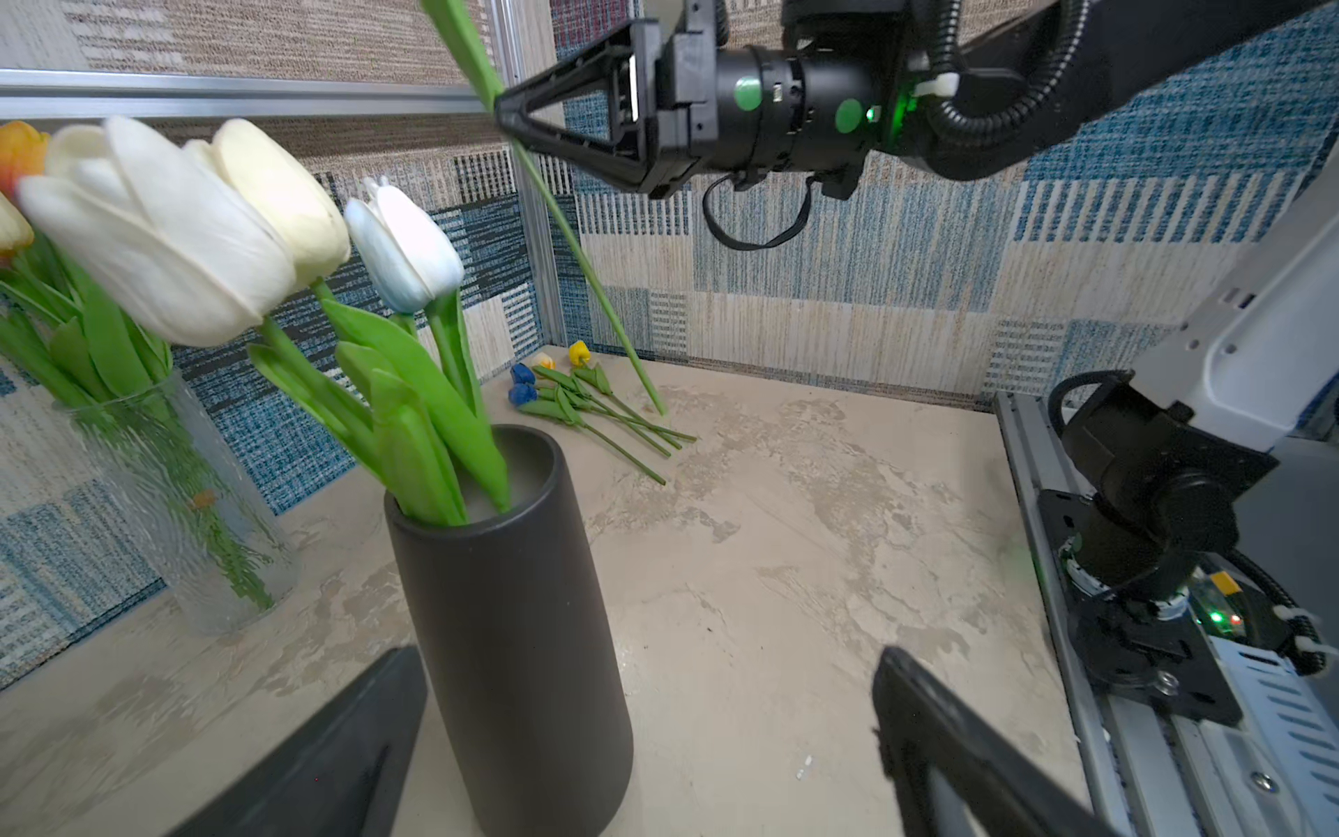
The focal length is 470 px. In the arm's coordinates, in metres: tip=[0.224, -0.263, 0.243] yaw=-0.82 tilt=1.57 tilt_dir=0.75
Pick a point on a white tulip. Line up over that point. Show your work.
White tulip: at (160, 231)
Where the gripper would land: below the image
Gap right in the image ≈ -0.092 m
Gap up in the image ≈ 0.044 m
Image right, in the arm's axes = (cos(yaw), sin(yaw)) = (cos(-0.82), sin(-0.82)) = (0.682, -0.731)
Image up, in the arm's axes = (-sin(yaw), cos(yaw)) = (0.731, 0.682)
Move = gap right × image right + gap up × image up = -0.092 × (0.682, -0.731) + 0.044 × (0.731, 0.682) = (-0.031, 0.097) m
New position = tip + move = (0.224, -0.263) + (-0.031, 0.097) = (0.193, -0.166) m
Distance to move = √((-0.031)² + 0.097²) = 0.102 m
Lined up before the move (within 0.02 m)? 0.102 ≥ 0.02, so no
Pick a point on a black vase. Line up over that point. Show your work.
Black vase: at (504, 600)
Where the gripper would land: below the image
Gap right in the image ≈ -0.057 m
Gap up in the image ≈ 0.067 m
Image right, in the arm's axes = (cos(yaw), sin(yaw)) = (cos(-0.82), sin(-0.82)) = (0.682, -0.731)
Image up, in the arm's axes = (-sin(yaw), cos(yaw)) = (0.731, 0.682)
Move = gap right × image right + gap up × image up = -0.057 × (0.682, -0.731) + 0.067 × (0.731, 0.682) = (0.010, 0.087) m
New position = tip + move = (0.224, -0.263) + (0.010, 0.087) = (0.234, -0.176) m
Distance to move = √(0.010² + 0.087²) = 0.088 m
Lined up before the move (within 0.02 m)? 0.088 ≥ 0.02, so no
